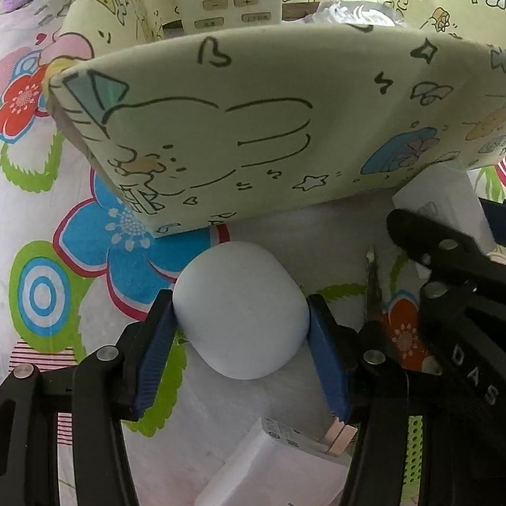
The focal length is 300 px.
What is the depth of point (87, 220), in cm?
13.4
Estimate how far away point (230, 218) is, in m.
0.122
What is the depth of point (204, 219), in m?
0.115
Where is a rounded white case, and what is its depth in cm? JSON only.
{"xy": [240, 313], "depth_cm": 10.4}
